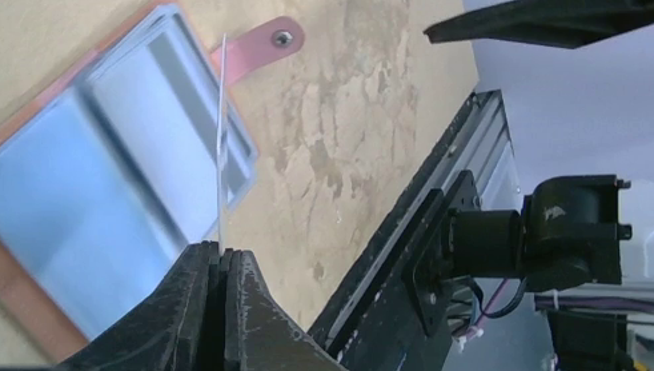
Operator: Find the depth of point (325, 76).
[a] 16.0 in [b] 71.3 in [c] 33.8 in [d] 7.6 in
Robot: [a]
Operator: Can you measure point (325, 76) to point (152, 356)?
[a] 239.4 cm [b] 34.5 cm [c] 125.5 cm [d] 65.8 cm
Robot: [b]
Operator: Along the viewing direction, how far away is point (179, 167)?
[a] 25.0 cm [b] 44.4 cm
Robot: [a]
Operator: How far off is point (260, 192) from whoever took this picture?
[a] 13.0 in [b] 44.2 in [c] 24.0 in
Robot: [a]
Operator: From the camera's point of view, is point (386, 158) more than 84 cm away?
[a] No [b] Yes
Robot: [a]
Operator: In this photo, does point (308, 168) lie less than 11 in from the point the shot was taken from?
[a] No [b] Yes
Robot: [a]
